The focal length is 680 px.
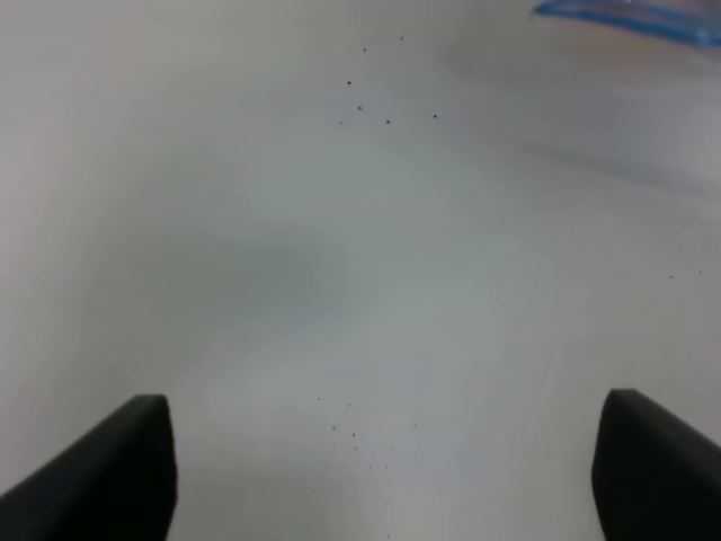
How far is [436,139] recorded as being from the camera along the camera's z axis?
1.588 feet

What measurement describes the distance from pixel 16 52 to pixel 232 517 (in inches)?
14.95

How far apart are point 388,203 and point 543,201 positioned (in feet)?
0.344

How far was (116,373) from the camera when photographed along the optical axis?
0.387 meters

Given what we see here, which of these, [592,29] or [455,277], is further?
[592,29]

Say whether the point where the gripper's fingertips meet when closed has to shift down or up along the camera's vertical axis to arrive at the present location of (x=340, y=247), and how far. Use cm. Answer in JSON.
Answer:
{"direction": "up", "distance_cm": 4.8}

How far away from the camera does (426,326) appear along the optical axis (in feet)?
1.344

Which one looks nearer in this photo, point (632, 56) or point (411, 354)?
point (411, 354)

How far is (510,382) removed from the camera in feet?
1.292

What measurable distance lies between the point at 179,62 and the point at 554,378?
0.348 metres

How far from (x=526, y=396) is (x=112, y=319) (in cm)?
24.4

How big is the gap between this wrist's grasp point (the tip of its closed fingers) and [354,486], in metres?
0.251

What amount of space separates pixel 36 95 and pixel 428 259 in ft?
0.992

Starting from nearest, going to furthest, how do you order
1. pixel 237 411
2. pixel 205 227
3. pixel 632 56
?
1. pixel 237 411
2. pixel 205 227
3. pixel 632 56

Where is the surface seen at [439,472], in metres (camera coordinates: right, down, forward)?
(0.039, 0.106, 0.366)

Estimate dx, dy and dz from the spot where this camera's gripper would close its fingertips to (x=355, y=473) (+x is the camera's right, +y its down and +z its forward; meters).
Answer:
(-0.009, 0.075, 0.240)

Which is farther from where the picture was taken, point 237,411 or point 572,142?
point 572,142

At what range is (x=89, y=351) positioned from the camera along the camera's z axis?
15.46 inches

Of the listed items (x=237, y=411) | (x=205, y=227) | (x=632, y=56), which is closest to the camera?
(x=237, y=411)

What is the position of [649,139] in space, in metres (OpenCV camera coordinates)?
(0.202, -0.097, 0.492)

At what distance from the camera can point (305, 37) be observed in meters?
0.530

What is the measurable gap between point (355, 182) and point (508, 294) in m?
0.128

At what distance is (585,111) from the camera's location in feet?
1.651

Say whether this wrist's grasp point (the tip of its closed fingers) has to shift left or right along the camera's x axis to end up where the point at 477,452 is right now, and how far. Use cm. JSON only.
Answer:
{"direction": "right", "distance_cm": 5.7}

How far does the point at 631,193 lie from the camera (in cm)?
46.7

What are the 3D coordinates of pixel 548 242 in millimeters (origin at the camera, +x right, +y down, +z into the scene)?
(117, -21, 444)

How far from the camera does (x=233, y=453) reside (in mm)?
367
